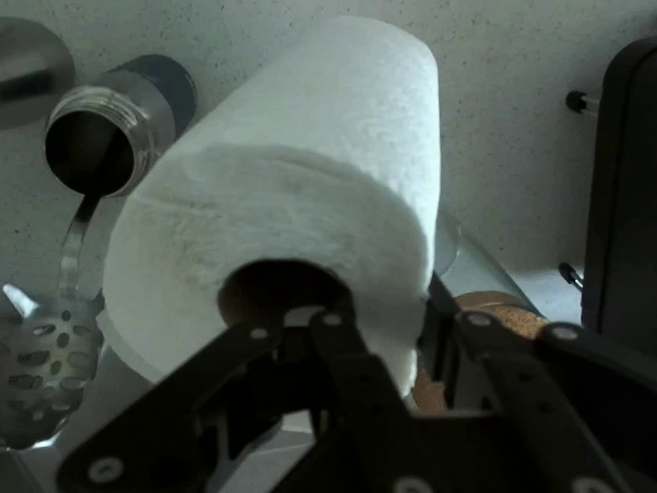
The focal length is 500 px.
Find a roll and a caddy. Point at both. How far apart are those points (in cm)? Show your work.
Roll: at (287, 170), depth ≈ 13.5 cm
Caddy: at (642, 192), depth ≈ 40.1 cm
Offset across the image ≈ 28.6 cm
Depth offset = 40.1 - 13.5 = 26.6 cm
Distance = √(offset across the image² + depth offset²) = √(28.6² + 26.6²) = 39.1 cm
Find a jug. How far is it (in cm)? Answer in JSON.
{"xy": [21, 70], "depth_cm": 37.2}
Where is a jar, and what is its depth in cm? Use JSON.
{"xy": [493, 296], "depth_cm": 36.0}
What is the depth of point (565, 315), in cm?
60.2
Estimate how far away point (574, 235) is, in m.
0.55
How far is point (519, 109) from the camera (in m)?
0.49
